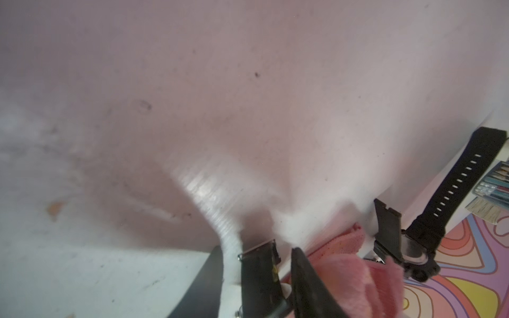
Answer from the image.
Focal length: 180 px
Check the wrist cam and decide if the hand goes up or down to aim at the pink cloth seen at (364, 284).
Down.
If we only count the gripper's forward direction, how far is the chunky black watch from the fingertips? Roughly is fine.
7 cm.
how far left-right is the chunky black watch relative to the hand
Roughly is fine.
17 cm right.
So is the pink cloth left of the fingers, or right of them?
Right.
